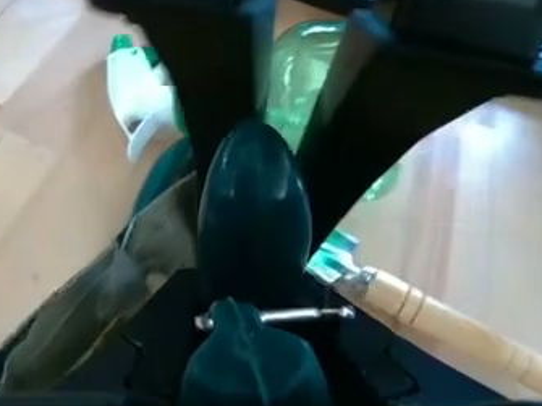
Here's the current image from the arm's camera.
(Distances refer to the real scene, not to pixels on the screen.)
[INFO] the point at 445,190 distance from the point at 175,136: 161 millimeters.
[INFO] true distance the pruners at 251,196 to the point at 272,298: 17 millimeters.
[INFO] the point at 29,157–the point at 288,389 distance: 245 millimeters.
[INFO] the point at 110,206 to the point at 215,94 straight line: 181 millimeters.
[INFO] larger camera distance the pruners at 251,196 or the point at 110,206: The point at 110,206.
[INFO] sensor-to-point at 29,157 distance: 265 millimeters.
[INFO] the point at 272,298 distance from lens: 82 millimeters.
